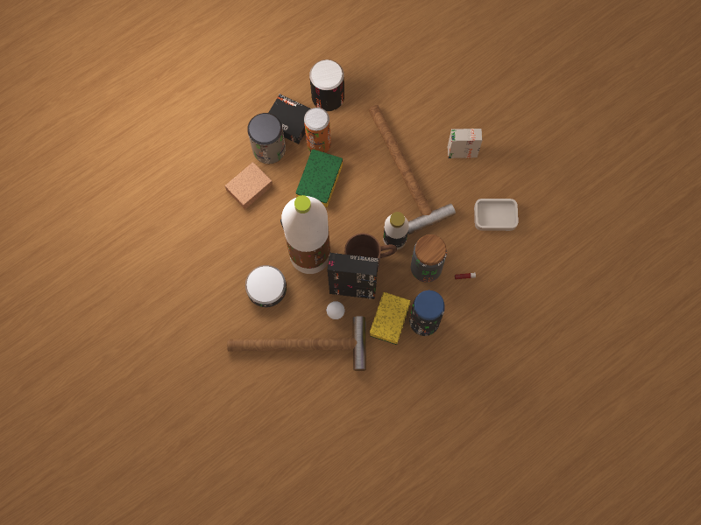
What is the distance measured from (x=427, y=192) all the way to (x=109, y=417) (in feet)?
2.693

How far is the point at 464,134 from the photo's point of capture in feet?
6.592

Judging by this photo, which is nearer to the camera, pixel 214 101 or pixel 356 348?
pixel 356 348

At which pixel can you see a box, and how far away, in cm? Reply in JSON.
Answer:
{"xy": [352, 276], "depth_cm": 185.2}

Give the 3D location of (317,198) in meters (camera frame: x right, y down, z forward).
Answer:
(-0.070, -0.138, 2.032)

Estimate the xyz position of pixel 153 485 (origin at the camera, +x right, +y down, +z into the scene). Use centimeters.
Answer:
(-39.2, 44.5, 188.9)

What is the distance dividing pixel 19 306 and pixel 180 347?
356 mm

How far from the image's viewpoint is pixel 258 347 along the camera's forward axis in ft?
6.388

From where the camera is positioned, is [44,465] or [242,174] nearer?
[44,465]

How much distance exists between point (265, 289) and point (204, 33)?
2.114 feet

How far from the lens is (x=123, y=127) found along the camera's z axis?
2120 millimetres

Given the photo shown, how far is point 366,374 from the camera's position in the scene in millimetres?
1953

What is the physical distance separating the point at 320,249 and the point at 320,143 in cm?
27.5

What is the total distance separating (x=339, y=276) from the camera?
73.59 inches

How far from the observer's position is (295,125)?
2084mm

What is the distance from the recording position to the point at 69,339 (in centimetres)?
197.8

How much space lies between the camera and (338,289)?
6.422 ft
